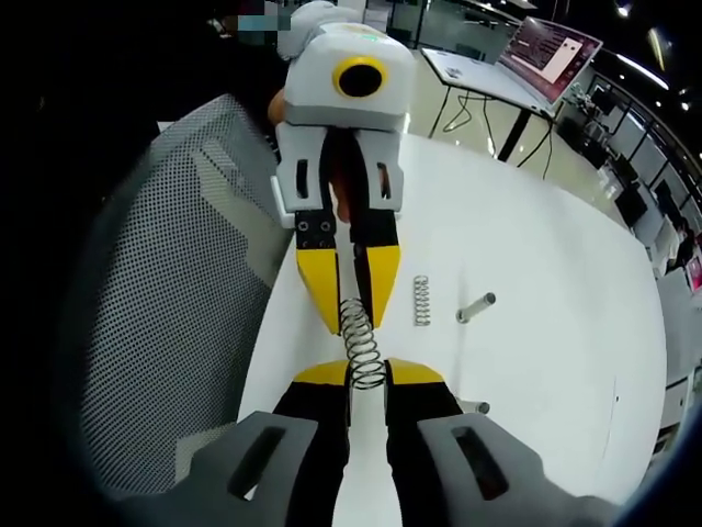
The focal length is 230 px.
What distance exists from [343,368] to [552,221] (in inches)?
18.07

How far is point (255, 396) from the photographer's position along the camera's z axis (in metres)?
0.177

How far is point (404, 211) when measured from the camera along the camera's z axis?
0.984 feet

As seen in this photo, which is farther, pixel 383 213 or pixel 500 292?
pixel 500 292

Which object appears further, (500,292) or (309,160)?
(500,292)

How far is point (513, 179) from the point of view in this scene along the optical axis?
1.233 feet

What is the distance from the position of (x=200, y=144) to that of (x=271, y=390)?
0.773ft

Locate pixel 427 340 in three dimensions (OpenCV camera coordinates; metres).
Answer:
(0.067, 0.080, 0.217)

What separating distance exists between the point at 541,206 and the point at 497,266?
0.223 metres

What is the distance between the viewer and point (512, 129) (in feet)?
1.732

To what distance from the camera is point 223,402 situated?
18.4 cm

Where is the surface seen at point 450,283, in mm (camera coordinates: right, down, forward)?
(103, 26, 250)

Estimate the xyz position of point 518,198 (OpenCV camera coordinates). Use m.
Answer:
(0.292, -0.116, 0.346)

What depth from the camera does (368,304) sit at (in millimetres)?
133

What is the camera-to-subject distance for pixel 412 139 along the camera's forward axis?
0.398m

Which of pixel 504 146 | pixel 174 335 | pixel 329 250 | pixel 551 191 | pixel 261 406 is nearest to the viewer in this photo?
pixel 329 250

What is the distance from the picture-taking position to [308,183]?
0.124m

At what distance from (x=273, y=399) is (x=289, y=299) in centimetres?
10.3

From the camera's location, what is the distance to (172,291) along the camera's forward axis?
5.90 inches

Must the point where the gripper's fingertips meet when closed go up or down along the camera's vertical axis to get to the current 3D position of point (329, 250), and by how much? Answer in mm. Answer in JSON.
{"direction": "up", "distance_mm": 67}

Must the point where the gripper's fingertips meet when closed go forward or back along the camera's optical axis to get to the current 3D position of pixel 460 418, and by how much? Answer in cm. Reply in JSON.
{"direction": "back", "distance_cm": 7.2}

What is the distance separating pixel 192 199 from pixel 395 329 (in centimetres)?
22.8

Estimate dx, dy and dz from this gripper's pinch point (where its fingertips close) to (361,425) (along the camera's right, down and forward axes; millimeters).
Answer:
(-3, 86, 47)

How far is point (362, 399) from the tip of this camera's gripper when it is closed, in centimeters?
8.7

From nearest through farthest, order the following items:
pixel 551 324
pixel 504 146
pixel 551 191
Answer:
1. pixel 551 324
2. pixel 551 191
3. pixel 504 146

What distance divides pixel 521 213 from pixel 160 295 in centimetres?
49.5
